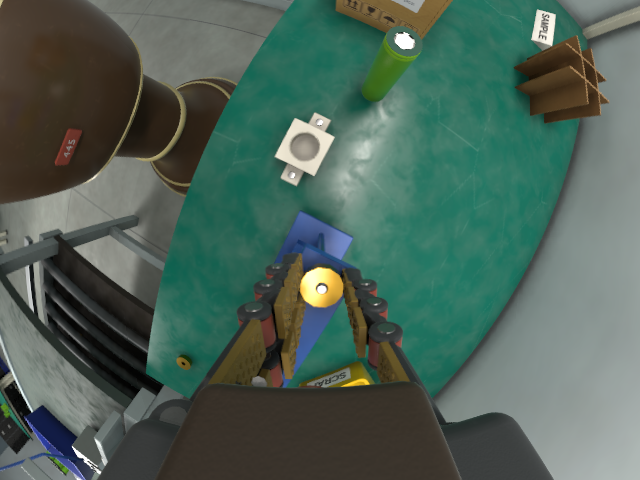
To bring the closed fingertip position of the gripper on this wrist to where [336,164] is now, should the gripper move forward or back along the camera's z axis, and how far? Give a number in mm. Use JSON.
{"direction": "forward", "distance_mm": 157}

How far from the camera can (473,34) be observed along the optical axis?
26.6 cm

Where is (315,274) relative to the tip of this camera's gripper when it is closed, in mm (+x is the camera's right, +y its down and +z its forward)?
(-5, -12, 4)

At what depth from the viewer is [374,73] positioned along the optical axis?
0.736 feet

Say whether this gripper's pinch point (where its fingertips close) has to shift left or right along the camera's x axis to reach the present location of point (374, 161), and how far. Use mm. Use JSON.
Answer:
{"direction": "right", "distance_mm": 70}

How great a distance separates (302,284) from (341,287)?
1.05 inches

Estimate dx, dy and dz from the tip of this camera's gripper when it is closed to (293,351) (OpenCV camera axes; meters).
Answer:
(-0.015, 0.022, -0.043)

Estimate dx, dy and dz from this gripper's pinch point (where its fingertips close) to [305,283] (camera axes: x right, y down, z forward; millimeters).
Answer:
(-12, -5, 6)

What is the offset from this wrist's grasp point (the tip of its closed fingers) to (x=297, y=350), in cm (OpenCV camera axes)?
(-2.1, 5.9, 3.8)

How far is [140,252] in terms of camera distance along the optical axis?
3.071 ft

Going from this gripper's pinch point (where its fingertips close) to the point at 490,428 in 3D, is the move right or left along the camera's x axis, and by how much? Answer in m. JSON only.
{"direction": "right", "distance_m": 0.032}

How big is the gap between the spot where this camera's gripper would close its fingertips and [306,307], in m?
0.035

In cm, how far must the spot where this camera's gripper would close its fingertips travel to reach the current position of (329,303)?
1.4

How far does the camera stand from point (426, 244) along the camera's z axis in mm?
347

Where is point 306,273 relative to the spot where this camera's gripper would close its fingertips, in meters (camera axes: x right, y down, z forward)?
(-0.011, -0.012, 0.005)

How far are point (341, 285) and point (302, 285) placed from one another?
26 mm

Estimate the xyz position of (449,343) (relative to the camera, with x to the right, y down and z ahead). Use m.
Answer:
(0.229, 0.183, 0.388)

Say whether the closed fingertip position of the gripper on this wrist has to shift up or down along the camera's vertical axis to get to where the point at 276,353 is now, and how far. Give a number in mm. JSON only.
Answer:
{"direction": "down", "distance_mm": 18}

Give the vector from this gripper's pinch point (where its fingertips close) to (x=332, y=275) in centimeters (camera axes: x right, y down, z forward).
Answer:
(0.6, -1.1, 0.5)

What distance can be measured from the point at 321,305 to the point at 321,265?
0.028 meters
